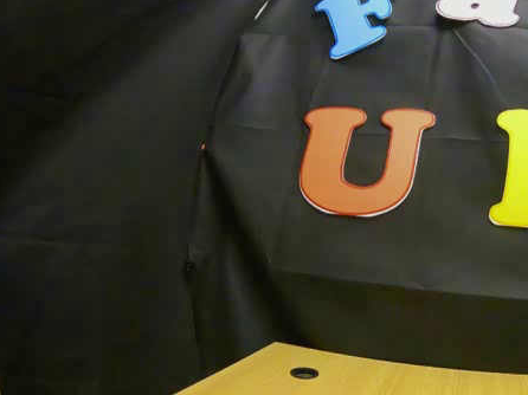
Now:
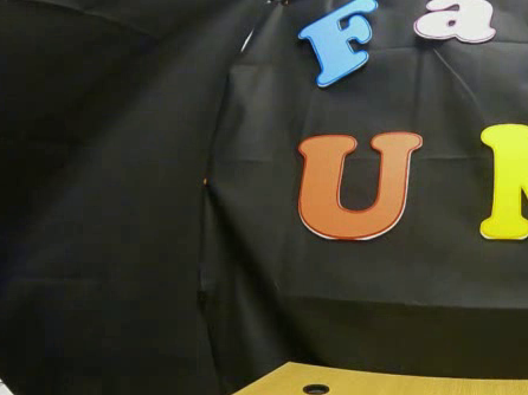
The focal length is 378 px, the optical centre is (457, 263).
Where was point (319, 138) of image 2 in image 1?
[326, 110]
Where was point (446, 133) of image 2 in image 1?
[461, 113]
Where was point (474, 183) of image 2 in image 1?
[486, 167]
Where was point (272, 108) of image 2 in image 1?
[281, 77]
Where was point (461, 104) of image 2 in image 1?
[478, 86]
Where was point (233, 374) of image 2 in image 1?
[216, 351]
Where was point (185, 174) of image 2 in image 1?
[184, 139]
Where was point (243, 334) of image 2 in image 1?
[229, 309]
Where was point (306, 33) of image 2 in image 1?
[323, 5]
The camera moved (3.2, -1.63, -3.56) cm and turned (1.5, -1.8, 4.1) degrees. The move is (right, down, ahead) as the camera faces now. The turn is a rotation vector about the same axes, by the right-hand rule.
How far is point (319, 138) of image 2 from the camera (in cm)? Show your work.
In image 1: (326, 110)
Lens distortion: too large to triangulate
Depth ≈ 83.6 cm
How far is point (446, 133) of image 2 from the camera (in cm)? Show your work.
In image 1: (461, 113)
Lens distortion: too large to triangulate
Depth ≈ 84.3 cm
